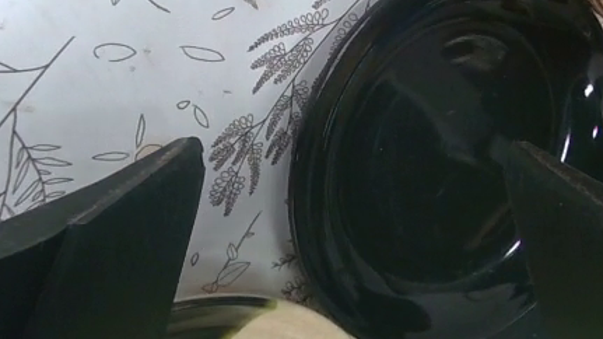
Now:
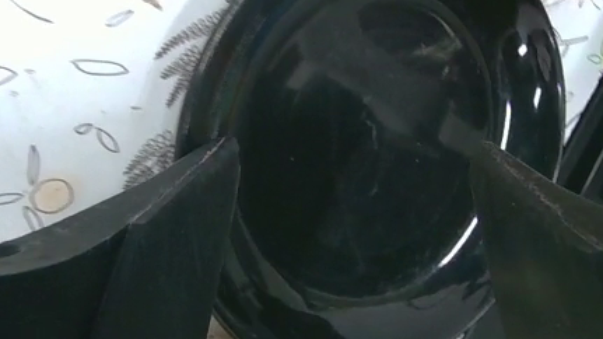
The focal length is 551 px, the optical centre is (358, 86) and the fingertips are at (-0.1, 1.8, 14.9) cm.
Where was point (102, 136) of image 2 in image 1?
[197, 113]
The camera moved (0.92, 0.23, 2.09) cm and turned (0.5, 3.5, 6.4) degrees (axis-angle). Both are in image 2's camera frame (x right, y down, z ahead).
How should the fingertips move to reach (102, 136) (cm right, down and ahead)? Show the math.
Match in image 1: (197, 113)
Lens distortion: small
With the camera's turn undone = (197, 113) rotated by (-0.5, -3.5, -6.4) degrees = (164, 138)
Parallax in x = 164 - 102 = 62 px
Pixels from centre = 164 - 358 = -194 px
Depth = (focal length · move right - pixels from centre · move ahead) / parallax = (551 · 0.92 - (-194) · 2.09) / 62 = (506.92 - (-405.46)) / 62 = 912.38 / 62 = 14.7 cm
Right of the camera = (x - centre x) · depth / focal length = (102 - 358) · 14.7 / 551 = -6.8 cm
Down from the camera = (y - centre y) · depth / focal length = (136 - 86) · 14.7 / 551 = 1.3 cm
Offset = (right, down, depth) - fingertips = (-6.8, 1.3, 14.7) - (-0.1, 1.8, 14.9) = (-6.7, -0.5, -0.2) cm
Between the fingers? no
